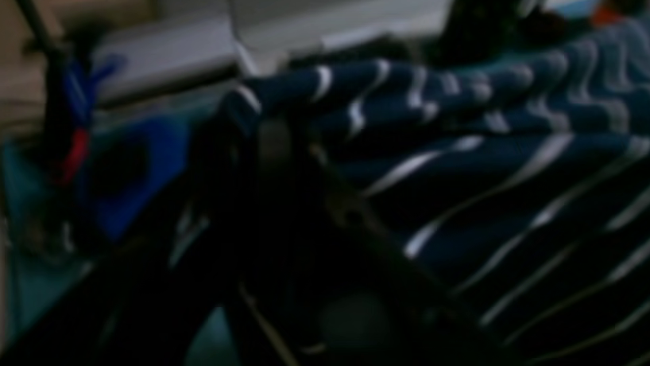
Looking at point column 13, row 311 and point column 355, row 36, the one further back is point column 355, row 36.
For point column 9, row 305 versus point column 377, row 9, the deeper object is point column 377, row 9.
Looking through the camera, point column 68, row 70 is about 38.6 centimeters away.
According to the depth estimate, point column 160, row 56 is 50.8 centimeters from the camera.
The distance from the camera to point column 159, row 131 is 42.1 centimeters.
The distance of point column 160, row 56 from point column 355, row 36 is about 26.7 centimeters.
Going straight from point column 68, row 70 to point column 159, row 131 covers 10.1 centimeters.
